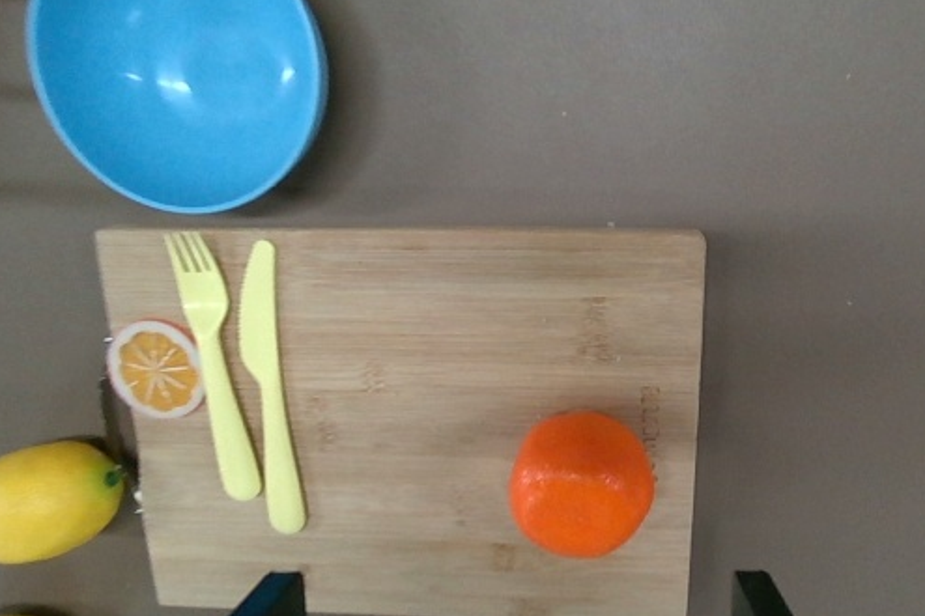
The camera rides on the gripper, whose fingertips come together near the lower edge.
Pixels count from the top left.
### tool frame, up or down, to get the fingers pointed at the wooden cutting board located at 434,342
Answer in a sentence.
In the tool frame, pointing straight at the wooden cutting board located at 434,342 requires the gripper to move up.

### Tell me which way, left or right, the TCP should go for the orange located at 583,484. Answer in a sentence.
To center on the orange located at 583,484, the arm must translate right.

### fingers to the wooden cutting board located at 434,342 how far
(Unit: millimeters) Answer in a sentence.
Measured from the fingertips, the wooden cutting board located at 434,342 is 245 millimeters away.

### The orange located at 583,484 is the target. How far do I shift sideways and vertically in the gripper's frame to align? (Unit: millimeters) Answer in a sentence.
To center the orange located at 583,484 on the tool axis, the gripper moves 18 millimeters right and 35 millimeters down.

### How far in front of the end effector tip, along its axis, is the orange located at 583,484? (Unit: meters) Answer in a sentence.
The gripper's remaining advance to be level with the orange located at 583,484 is 0.179 meters.

